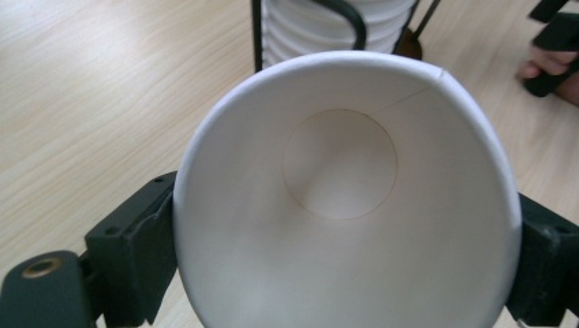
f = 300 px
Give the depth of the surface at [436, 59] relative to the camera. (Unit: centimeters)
31.4 cm.

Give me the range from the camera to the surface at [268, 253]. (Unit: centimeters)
9.9 cm.

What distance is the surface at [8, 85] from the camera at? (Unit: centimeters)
24.2 cm.

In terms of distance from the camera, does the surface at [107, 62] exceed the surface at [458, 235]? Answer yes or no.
Yes.

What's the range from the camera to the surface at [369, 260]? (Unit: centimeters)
9.7 cm.

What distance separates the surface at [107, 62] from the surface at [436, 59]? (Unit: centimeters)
32.5 cm.

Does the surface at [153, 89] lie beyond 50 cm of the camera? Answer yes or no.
No.

